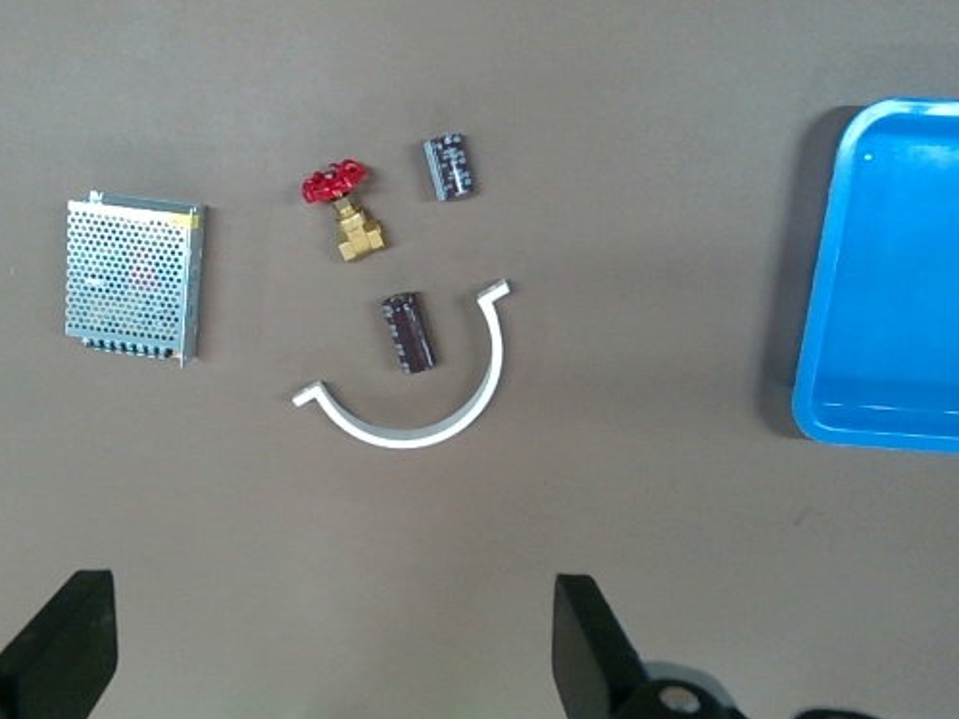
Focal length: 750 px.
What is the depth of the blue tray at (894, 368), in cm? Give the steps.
Physical size ≈ 26.4 cm
Edges: (891, 100), (891, 446)
Apparent size = 446 - 100 = 346 px
Distance = focal length × physical size / apparent size = 750 × 26.4 / 346 = 57.2 cm
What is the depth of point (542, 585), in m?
0.663
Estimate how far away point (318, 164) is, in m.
0.597
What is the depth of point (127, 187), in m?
0.611
